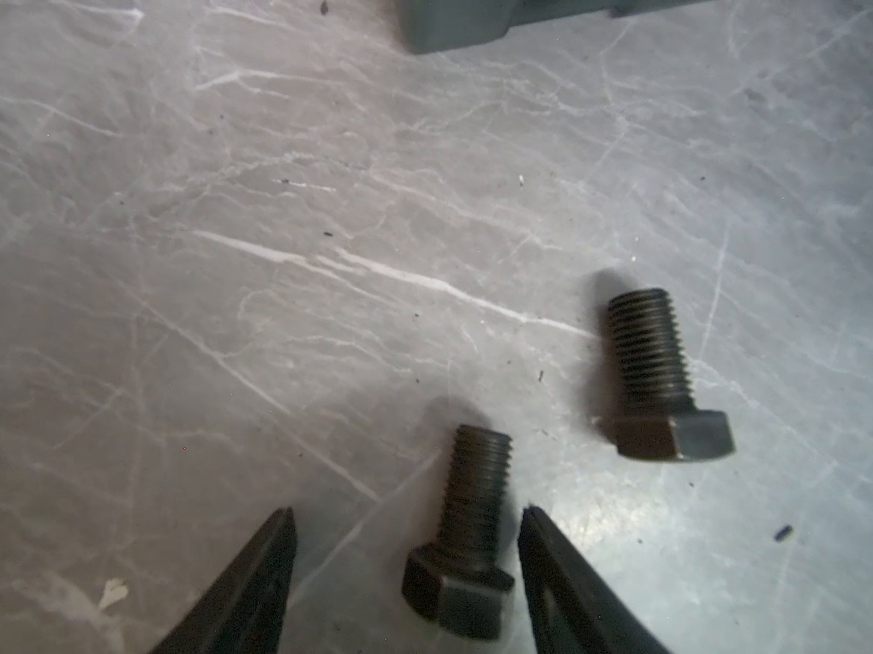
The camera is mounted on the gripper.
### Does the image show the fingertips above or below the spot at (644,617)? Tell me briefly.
The fingertips appear above the spot at (644,617) in the image.

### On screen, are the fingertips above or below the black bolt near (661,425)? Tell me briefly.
In the photo, the fingertips are below the black bolt near (661,425).

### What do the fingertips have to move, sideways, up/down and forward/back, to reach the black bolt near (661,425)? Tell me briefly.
5.9 cm to the right, 2.9 cm up and 0.4 cm forward, relative to the hand.

